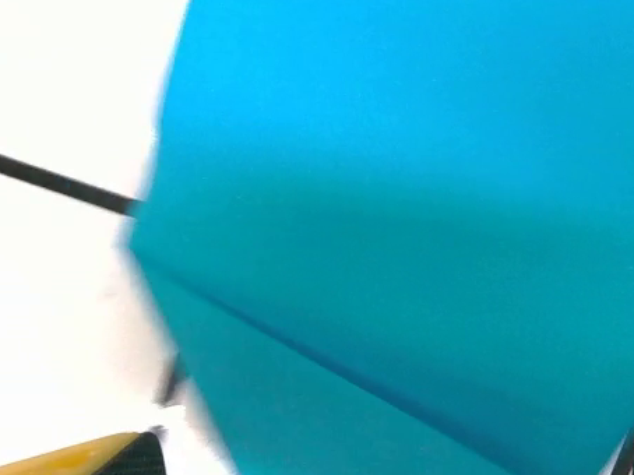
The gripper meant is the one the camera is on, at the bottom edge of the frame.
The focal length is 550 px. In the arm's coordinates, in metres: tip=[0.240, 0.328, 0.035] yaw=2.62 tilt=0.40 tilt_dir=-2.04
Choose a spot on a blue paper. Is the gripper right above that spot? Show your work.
Blue paper: at (478, 157)
Going straight down, the gripper lands at: (399, 409)
Offset right in the picture ≈ 0.017 m
Offset up in the picture ≈ 0.053 m
Picture right, in the arm's axes = (cos(yaw), sin(yaw)) = (cos(2.62), sin(2.62)) = (-0.867, 0.498)
Picture up, in the arm's axes = (-sin(yaw), cos(yaw)) = (-0.498, -0.867)
Move = offset right × picture right + offset up × picture up = 0.017 × (-0.867, 0.498) + 0.053 × (-0.498, -0.867) = (-0.041, -0.037) m
New position = tip + move = (0.240, 0.328) + (-0.041, -0.037) = (0.199, 0.291) m
Distance to move = √((-0.041)² + (-0.037)²) = 0.055 m
Lined up (within 0.02 m)? 0.055 ≥ 0.02, so no
